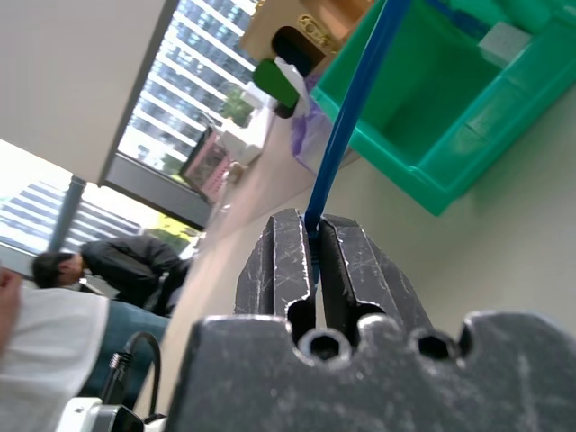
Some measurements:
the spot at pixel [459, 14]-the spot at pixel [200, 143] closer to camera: The spot at pixel [459, 14].
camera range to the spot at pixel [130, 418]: 21 centimetres.
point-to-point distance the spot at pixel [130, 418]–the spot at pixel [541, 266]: 24 centimetres.
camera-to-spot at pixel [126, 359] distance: 23 centimetres.
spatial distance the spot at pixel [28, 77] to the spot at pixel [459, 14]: 92 centimetres.
